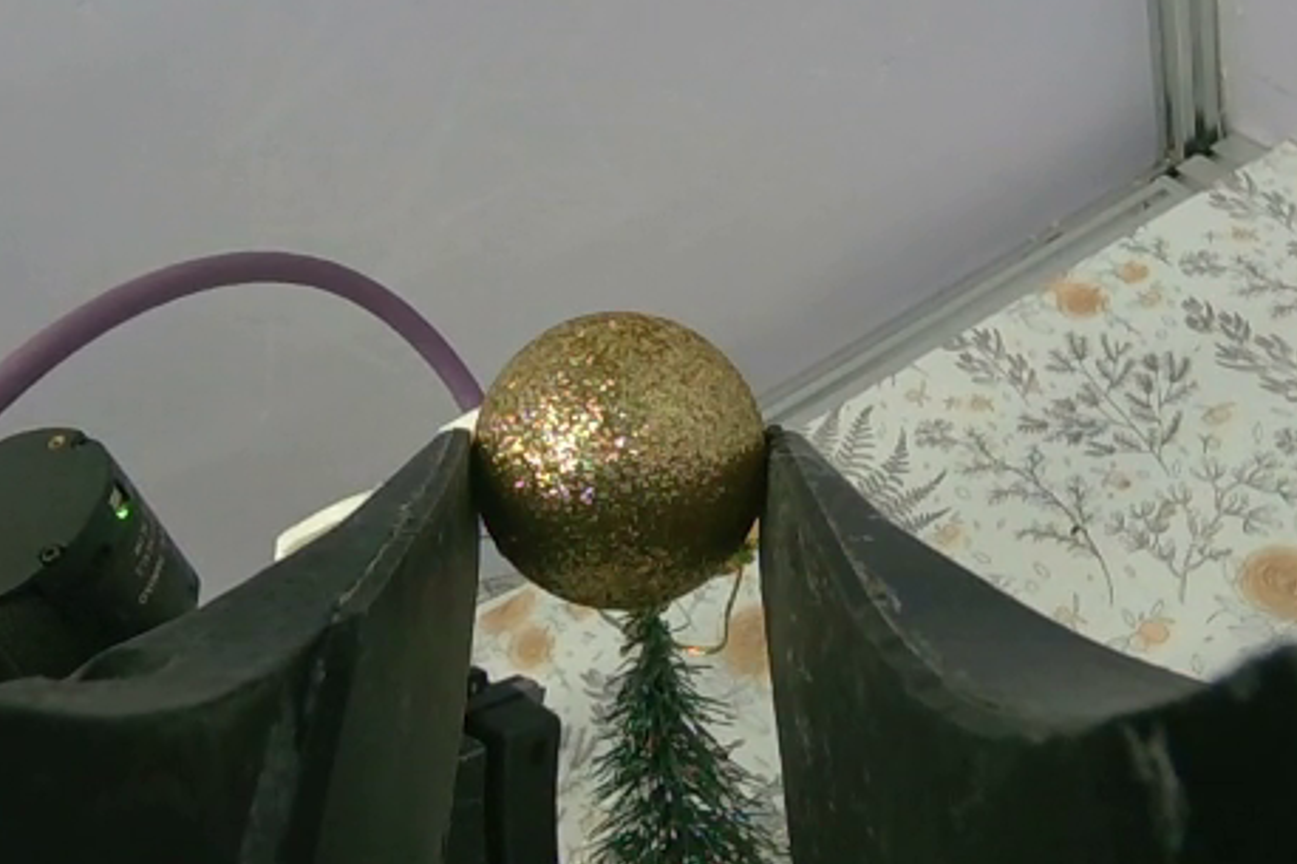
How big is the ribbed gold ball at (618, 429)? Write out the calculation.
Physical span ~ 3.7 cm
Edge pixels: (618, 313), (618, 610)
Apparent span = 610 - 313 = 297 px
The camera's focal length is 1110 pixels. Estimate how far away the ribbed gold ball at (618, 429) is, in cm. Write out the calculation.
Distance = focal length * physical span / apparent span = 1110 * 3.7 / 297 = 13.8 cm
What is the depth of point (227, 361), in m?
0.643
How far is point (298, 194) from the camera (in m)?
0.603
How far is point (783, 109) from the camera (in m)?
0.681
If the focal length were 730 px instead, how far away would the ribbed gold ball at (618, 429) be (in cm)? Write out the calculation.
Distance = focal length * physical span / apparent span = 730 * 3.7 / 297 = 9.1 cm
